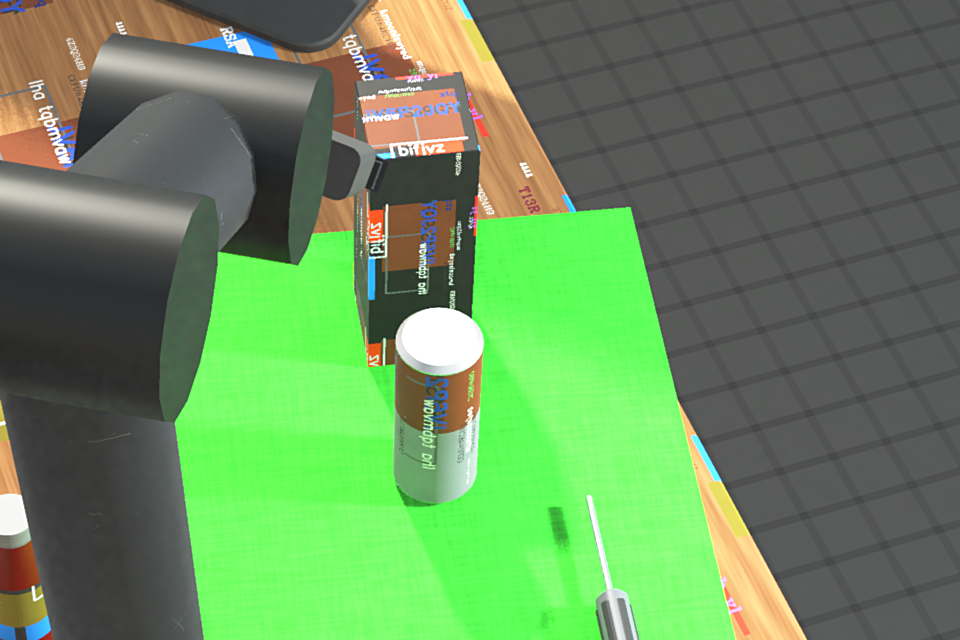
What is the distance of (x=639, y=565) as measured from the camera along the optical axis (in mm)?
1920

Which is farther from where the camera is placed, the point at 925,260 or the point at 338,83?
the point at 925,260

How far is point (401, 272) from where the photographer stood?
76.86 inches

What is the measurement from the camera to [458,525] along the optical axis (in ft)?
6.35

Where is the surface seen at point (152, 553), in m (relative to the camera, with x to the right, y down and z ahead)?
(-0.147, 0.105, 1.388)

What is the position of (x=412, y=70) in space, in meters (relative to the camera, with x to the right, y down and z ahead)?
(-0.048, -0.178, 2.203)

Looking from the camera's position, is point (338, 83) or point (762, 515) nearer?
point (338, 83)

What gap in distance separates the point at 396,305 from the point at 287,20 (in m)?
0.33

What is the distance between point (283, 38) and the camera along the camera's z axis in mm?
2207

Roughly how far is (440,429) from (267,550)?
13.6 centimetres

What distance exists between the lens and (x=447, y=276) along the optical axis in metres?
1.96

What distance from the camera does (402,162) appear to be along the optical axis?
1877mm

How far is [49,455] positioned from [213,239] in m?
0.12

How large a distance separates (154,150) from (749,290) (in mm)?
1949

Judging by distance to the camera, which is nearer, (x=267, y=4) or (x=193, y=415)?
(x=193, y=415)

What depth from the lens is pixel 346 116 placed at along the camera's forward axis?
217.0cm

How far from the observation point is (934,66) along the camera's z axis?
11.375 feet
